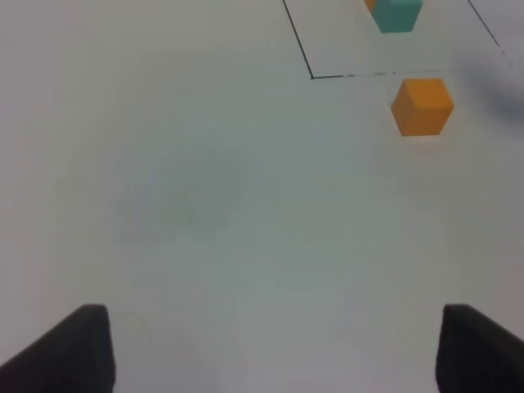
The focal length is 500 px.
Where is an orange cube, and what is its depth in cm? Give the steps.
Position in the image: (422, 106)
Edge pixels: (392, 107), (453, 107)
Size in pixels = 453 - 392 = 61 px
Real size: about 6.0 cm
Depth = focal length * real size / size in pixels = 500 * 6.0 / 61 = 49.2 cm
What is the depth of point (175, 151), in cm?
45.3
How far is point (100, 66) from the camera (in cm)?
51.0
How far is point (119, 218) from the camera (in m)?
0.40
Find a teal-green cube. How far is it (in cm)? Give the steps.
Position in the image: (394, 15)
Edge pixels: (372, 16), (417, 16)
Size in pixels = 417 - 372 = 45 px
Real size: about 5.2 cm
Depth = focal length * real size / size in pixels = 500 * 5.2 / 45 = 57.8 cm
